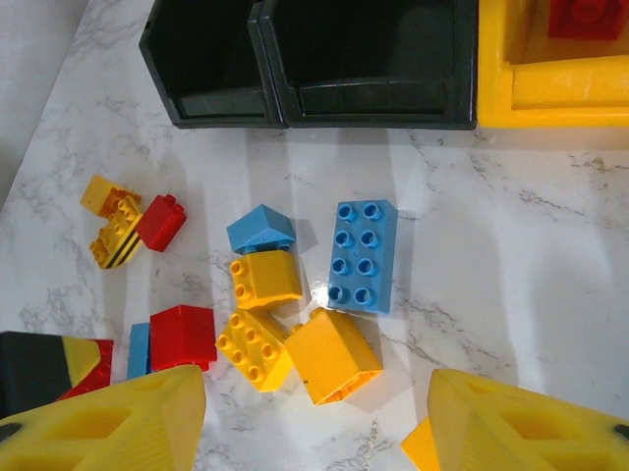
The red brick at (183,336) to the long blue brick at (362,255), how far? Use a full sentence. The long blue brick at (362,255) lies at a distance from the red brick at (183,336) of about 5.2 inches.
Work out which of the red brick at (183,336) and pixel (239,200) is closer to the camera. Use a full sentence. The nearer to the camera, of the red brick at (183,336) and pixel (239,200), is the red brick at (183,336).
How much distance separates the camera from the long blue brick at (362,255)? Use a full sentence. The long blue brick at (362,255) sits 8.5 inches from the camera.
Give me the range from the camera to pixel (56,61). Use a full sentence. Relative to the camera, pixel (56,61) sits at a depth of 23.7 inches.
